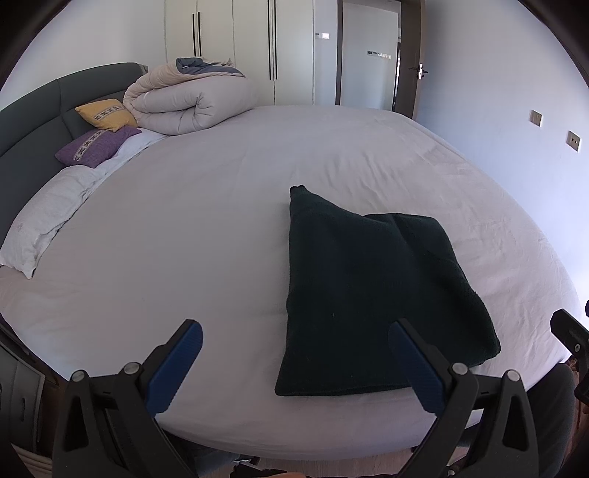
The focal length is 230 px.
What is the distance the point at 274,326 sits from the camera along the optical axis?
0.784 ft

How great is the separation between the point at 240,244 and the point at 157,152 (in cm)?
72.1

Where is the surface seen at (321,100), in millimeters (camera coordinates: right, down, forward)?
(348, -1895, 2322)

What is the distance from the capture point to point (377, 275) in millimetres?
263

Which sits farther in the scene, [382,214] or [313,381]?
[382,214]

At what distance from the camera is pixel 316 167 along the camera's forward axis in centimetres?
52.1

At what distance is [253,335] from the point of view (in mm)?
230

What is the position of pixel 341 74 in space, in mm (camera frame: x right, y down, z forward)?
(610, -2281, 2175)

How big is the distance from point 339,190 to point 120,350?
464 millimetres

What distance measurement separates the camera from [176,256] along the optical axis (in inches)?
12.24

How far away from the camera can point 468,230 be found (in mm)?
350

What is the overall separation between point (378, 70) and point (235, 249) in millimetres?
3600

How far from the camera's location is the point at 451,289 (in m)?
0.235

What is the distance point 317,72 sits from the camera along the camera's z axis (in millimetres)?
2026

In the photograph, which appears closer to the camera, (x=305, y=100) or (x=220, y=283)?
(x=220, y=283)

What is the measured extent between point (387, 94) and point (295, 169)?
3.399m

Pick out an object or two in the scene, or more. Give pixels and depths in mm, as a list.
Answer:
- rolled duvet [191, 99]: 819 mm
- dark folded garment [371, 294]: 246 mm
- bed [206, 235]: 347 mm

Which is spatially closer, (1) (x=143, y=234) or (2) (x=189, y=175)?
(1) (x=143, y=234)
